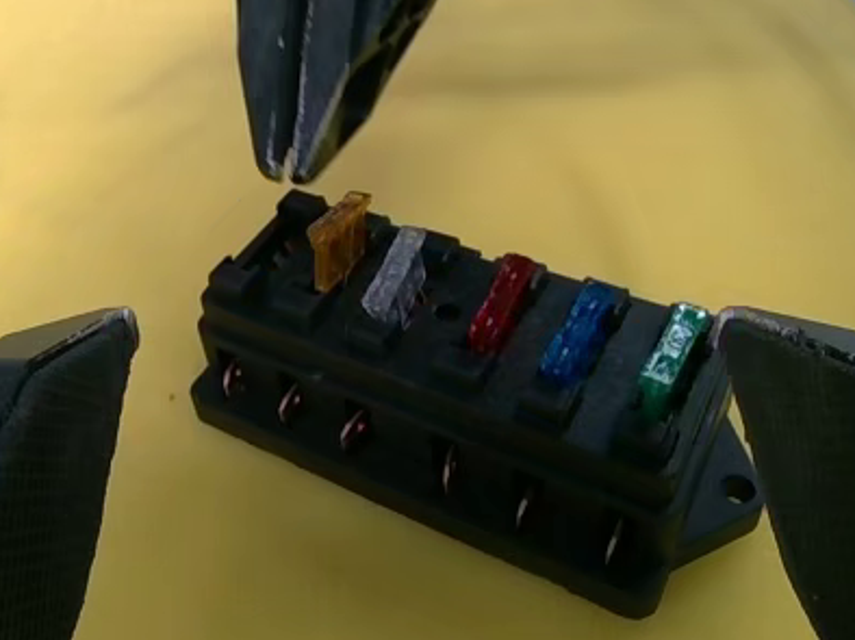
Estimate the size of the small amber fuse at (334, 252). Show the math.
Physical size: about 1.6 cm
Edge pixels: (332, 288), (339, 202)
Apparent size = sqrt((339 - 332)^2 + (288 - 202)^2) = 86 px
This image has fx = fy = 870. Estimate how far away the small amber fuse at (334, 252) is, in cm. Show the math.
Depth = focal length * physical size / apparent size = 870 * 1.6 / 86 = 16.2 cm
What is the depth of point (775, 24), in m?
0.265
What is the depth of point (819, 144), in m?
0.221
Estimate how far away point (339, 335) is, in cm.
15.2
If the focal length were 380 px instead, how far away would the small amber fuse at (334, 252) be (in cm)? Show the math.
Depth = focal length * physical size / apparent size = 380 * 1.6 / 86 = 7.1 cm
